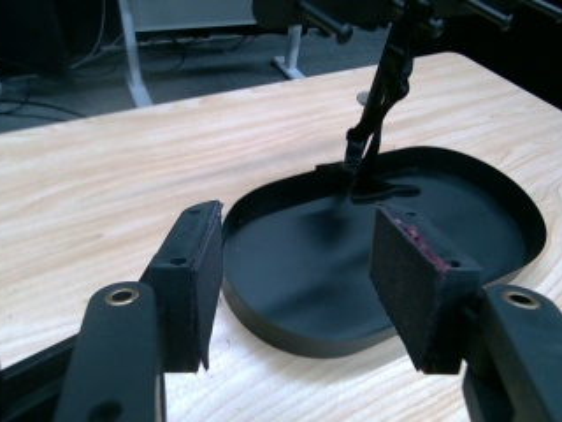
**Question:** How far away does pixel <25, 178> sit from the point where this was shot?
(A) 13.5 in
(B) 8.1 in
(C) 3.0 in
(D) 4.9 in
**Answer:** (A) 13.5 in

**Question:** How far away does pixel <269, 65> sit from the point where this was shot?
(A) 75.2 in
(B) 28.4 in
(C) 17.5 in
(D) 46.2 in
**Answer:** (A) 75.2 in

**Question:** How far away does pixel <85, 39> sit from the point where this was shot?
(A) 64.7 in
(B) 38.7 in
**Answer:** (A) 64.7 in

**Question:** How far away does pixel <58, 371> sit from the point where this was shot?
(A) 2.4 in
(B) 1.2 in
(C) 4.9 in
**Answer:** (A) 2.4 in

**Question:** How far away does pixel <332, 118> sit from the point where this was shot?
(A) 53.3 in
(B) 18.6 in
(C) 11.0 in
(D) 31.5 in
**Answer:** (B) 18.6 in

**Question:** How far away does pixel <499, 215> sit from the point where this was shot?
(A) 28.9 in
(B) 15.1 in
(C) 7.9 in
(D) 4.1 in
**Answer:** (B) 15.1 in

